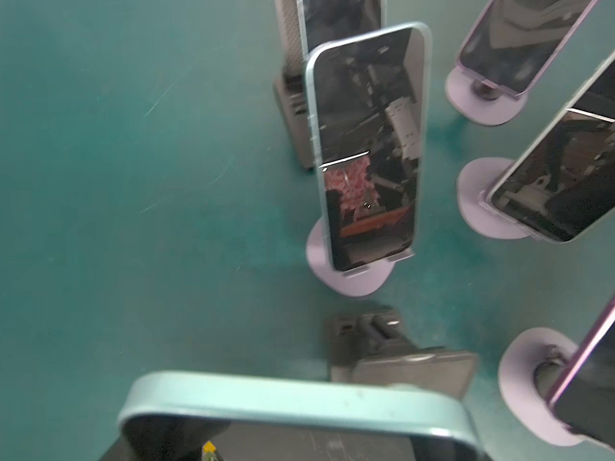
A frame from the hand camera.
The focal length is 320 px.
The point at [109, 240] nearer to the lens than the teal phone seen at [294, 400]? Yes or no?
=> no
Please tell me whether the point at [147, 228] or the point at [78, 71] is farther from the camera.
=> The point at [78, 71], by depth.
From this vantage point, how far off is the point at [219, 168]? I need it in millimetres.
=> It's about 334 millimetres away.
What's the distance to the point at [167, 204] from the camera position? I need it in millimetres.
=> Roughly 318 millimetres.
The point at [87, 236] is further than the point at [461, 392] by how much? I need it in millimetres.
=> Close to 116 millimetres.
I'm wondering how far the point at [78, 71] is from the teal phone seen at [294, 400]. I need it in millimetres.
=> 456 millimetres or so.
